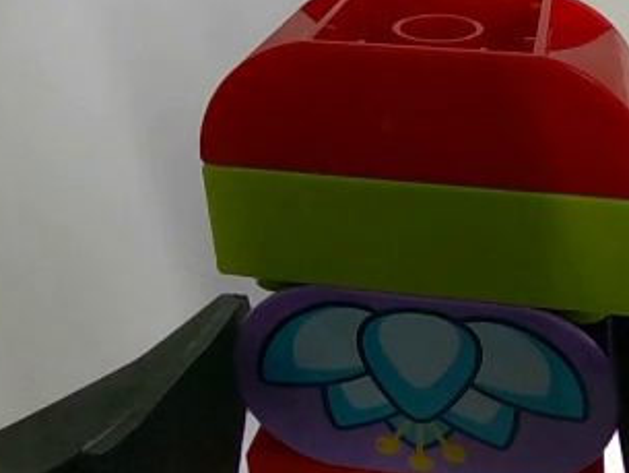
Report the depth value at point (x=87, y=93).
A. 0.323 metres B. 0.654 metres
A.
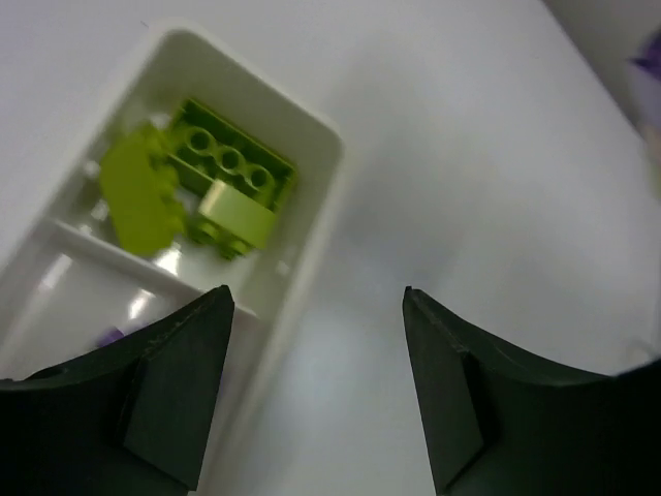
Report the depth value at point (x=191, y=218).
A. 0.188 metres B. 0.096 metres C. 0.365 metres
A.
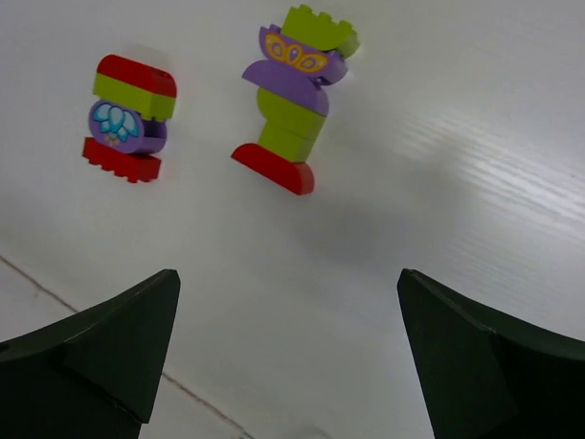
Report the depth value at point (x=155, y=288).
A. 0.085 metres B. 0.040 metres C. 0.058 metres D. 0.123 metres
D.
